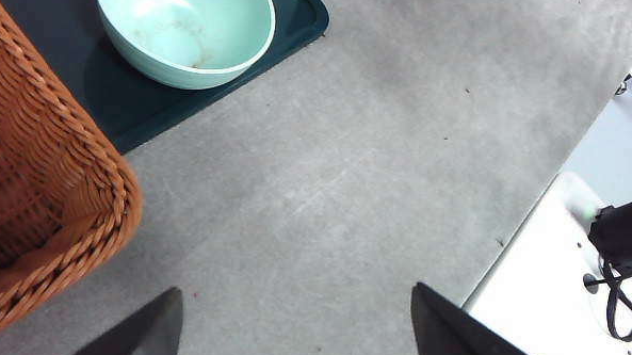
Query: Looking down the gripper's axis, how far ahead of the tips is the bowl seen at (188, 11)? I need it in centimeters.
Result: 30.9 cm
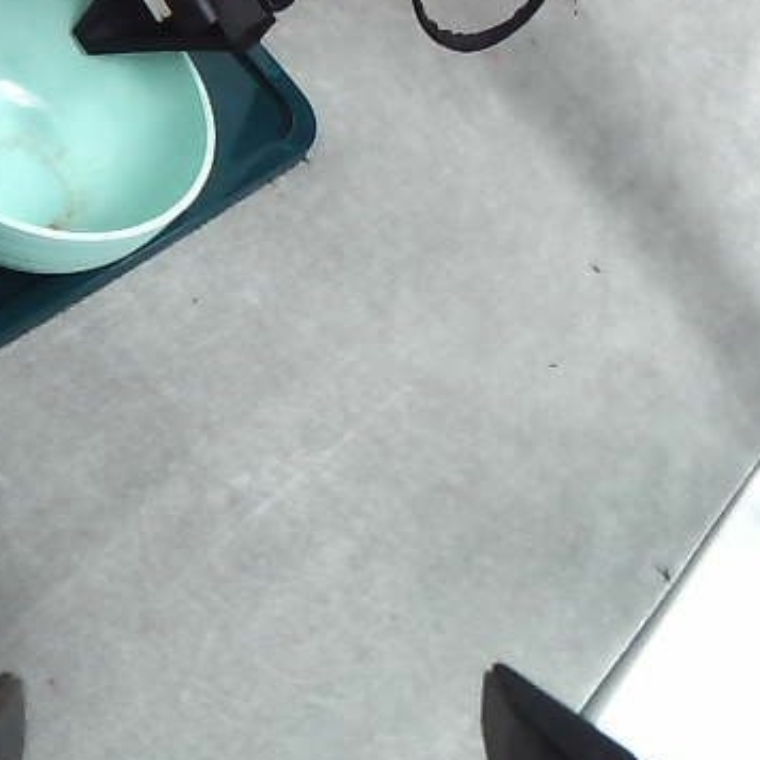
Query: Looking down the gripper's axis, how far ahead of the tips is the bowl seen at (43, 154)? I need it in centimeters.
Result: 30.0 cm
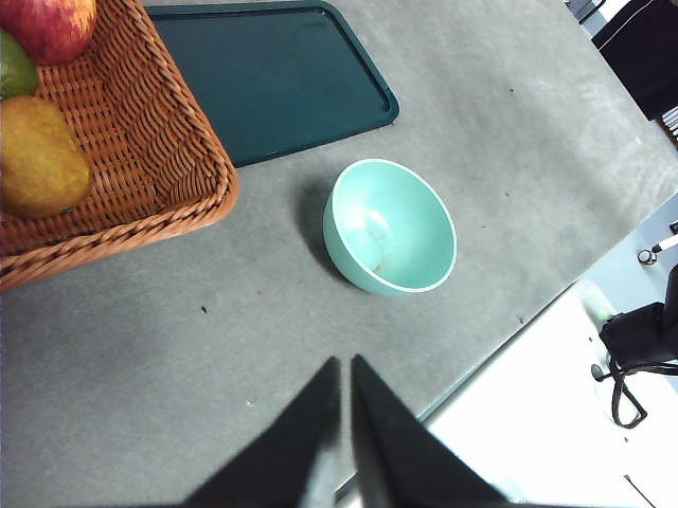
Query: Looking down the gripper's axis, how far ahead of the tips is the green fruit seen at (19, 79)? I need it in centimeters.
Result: 20.3 cm
